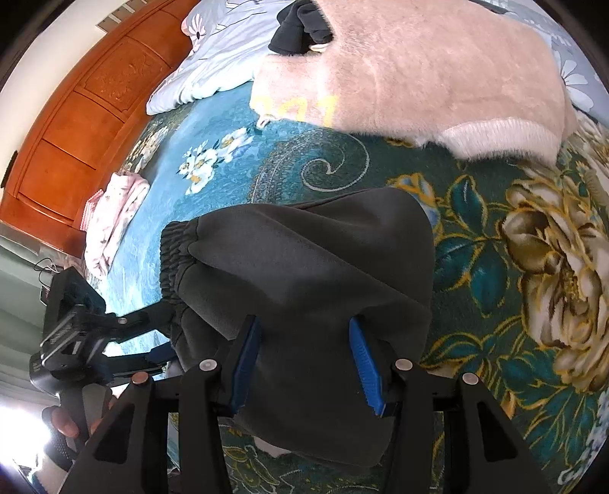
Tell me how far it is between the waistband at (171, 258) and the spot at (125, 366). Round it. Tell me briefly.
Best guess: 5 inches.

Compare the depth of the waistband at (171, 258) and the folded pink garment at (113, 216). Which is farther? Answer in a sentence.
The folded pink garment is the farther one.

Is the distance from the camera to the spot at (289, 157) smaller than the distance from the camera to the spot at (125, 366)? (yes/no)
no

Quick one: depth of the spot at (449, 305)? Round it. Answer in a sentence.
It's about 6 inches away.

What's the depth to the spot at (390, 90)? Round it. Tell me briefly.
7 inches or so.

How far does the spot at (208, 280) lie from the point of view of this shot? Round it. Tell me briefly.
Close to 6 inches.

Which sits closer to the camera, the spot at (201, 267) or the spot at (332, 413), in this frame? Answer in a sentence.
The spot at (332, 413) sits closer.

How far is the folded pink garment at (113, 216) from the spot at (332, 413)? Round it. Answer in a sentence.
That's roughly 25 inches.

